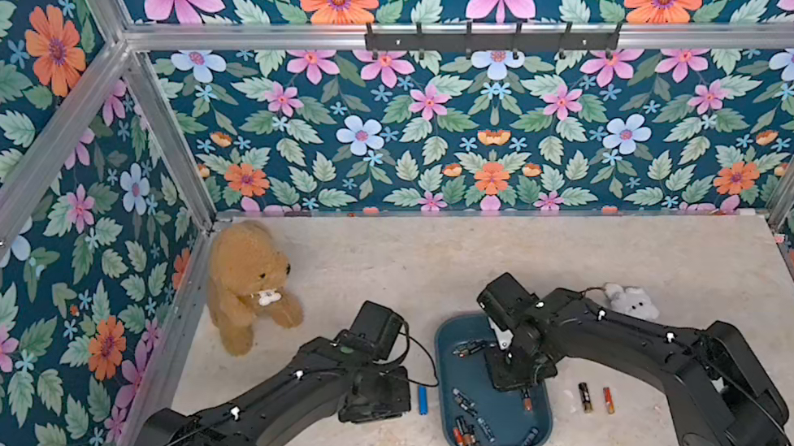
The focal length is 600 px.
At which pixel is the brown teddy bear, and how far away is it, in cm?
(248, 273), 91.1 cm
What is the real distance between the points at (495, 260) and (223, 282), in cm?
49.8
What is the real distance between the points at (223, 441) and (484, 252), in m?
0.750
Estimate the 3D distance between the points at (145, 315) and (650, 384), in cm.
88.7
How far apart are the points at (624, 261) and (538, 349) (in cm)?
47.4
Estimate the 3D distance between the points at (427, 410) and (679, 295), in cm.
51.7
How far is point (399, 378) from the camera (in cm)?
83.9
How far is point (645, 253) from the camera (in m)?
1.172
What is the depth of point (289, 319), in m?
1.044
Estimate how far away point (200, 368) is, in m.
1.009
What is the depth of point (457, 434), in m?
0.921
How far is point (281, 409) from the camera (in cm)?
54.4
